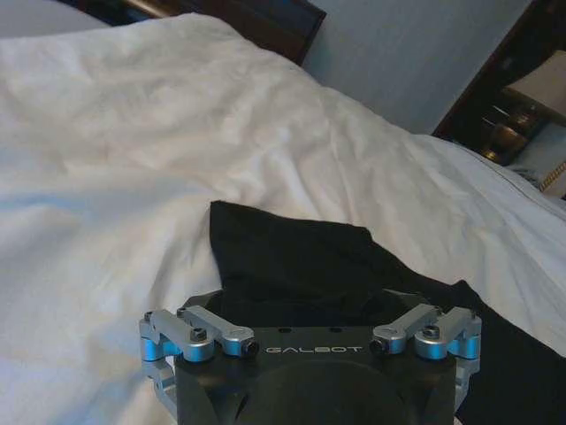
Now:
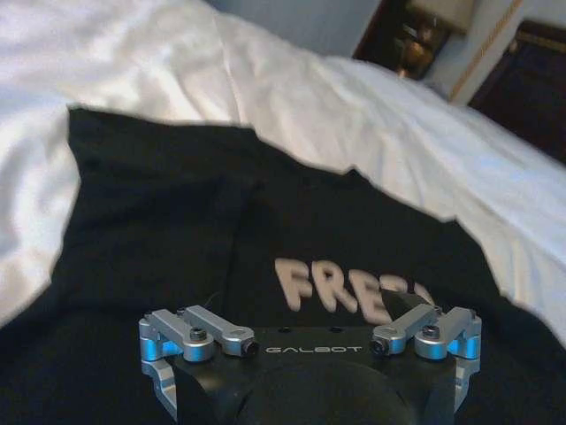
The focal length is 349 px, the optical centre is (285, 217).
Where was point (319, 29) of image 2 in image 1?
[405, 100]
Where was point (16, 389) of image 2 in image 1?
out of view
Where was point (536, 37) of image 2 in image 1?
out of view
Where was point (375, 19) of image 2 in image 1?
[464, 97]
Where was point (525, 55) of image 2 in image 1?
out of view
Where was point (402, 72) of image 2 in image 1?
[489, 155]
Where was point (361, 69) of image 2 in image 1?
[451, 150]
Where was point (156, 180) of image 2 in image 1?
[287, 293]
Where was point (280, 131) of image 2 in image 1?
[387, 228]
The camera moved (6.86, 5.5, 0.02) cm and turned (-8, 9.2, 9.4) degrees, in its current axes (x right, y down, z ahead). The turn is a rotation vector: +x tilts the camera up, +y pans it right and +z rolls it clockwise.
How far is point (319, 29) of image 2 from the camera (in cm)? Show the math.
Same point in image 1: (405, 100)
Lens distortion: small
With the camera's turn undone = (405, 100) rotated by (8, -9.2, -9.4) degrees = (326, 34)
Parallax in x = 326 - 319 = 7 px, too small to triangulate
Depth ≈ 335.0 cm
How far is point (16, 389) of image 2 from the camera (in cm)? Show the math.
Same point in image 1: out of view, so can't triangulate
Depth ≈ 14.7 cm
